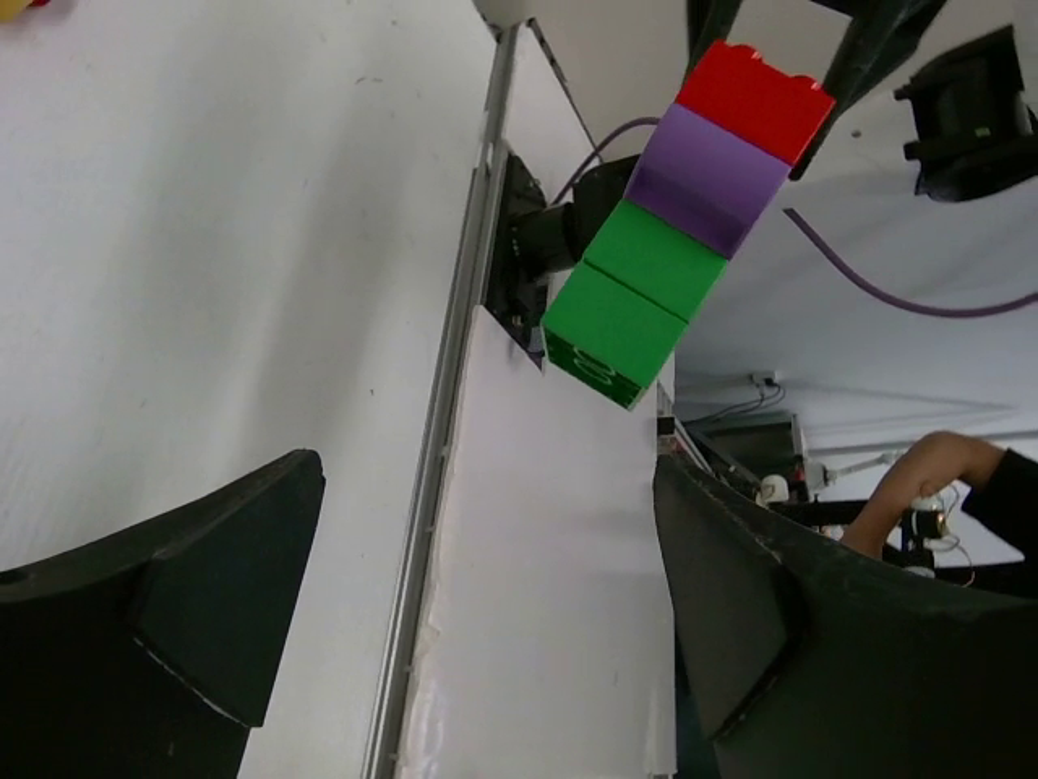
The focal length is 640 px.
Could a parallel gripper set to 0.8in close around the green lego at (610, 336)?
no
